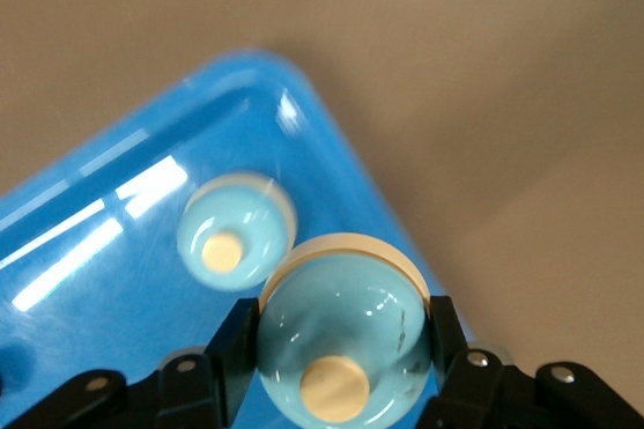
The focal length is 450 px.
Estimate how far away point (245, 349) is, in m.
0.136
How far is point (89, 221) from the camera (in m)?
0.262
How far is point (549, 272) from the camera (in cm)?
28.2
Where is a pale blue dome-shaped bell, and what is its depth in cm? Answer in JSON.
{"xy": [342, 333], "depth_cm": 12.7}
